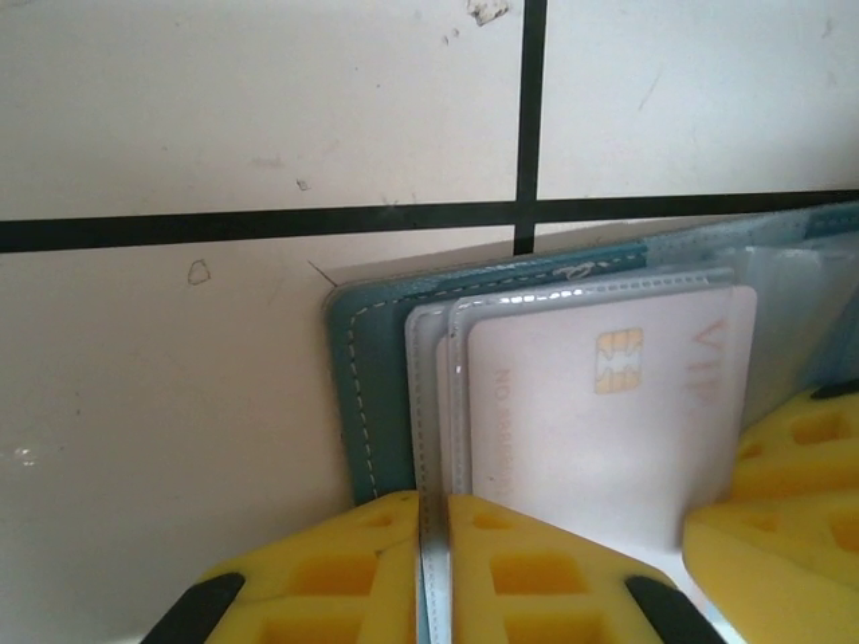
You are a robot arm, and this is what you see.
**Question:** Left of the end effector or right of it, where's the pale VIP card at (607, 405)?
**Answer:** Right

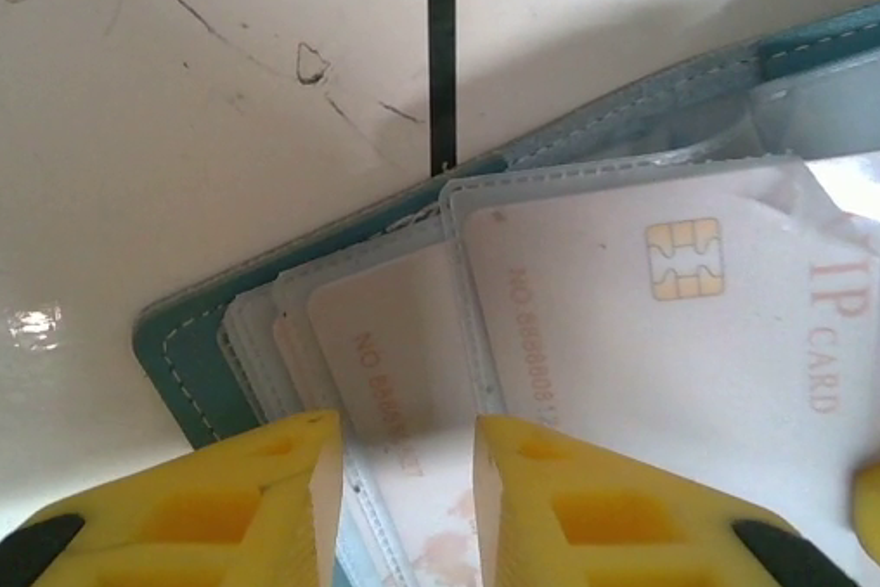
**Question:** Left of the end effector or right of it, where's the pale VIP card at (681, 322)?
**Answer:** Right

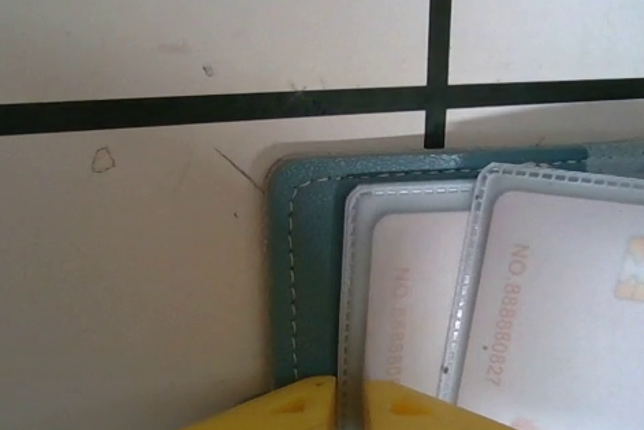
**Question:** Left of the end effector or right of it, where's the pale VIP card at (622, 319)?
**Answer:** Right

